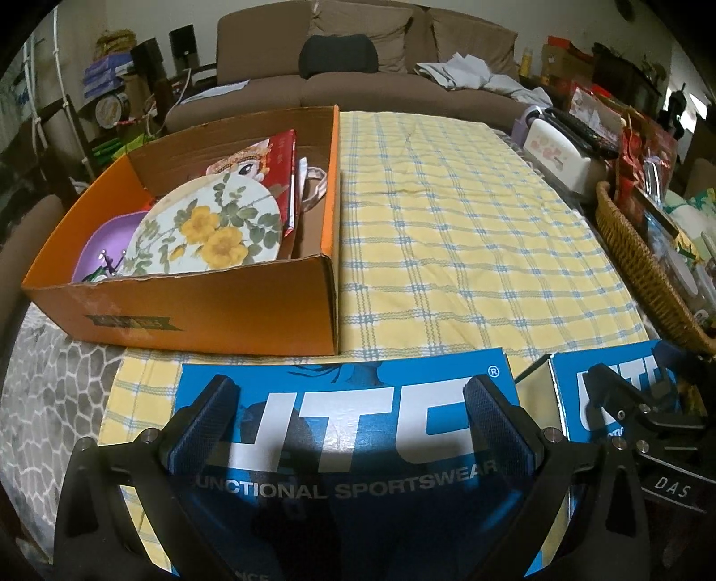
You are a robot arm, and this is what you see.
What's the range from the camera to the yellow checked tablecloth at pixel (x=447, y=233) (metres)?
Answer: 0.264 m or so.
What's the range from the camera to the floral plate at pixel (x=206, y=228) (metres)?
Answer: 0.193 m or so.
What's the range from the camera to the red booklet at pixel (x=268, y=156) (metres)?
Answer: 0.244 m or so.
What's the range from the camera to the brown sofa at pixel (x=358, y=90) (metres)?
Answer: 0.844 m or so.
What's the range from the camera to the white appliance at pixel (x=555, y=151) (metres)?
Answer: 0.336 m or so.
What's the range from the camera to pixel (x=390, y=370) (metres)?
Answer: 0.121 m or so.
